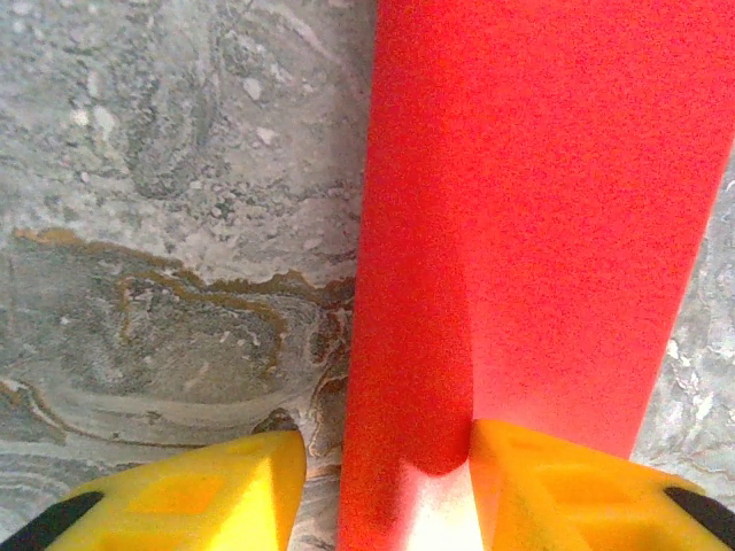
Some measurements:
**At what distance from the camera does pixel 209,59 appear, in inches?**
Around 2.5 inches

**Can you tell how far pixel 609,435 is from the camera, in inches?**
Around 4.7 inches

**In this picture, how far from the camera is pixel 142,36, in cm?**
Around 6.0 centimeters

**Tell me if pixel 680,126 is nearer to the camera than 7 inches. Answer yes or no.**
Yes

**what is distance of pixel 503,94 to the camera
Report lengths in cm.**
Around 7.7 centimeters

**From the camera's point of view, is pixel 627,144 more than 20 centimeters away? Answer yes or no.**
No

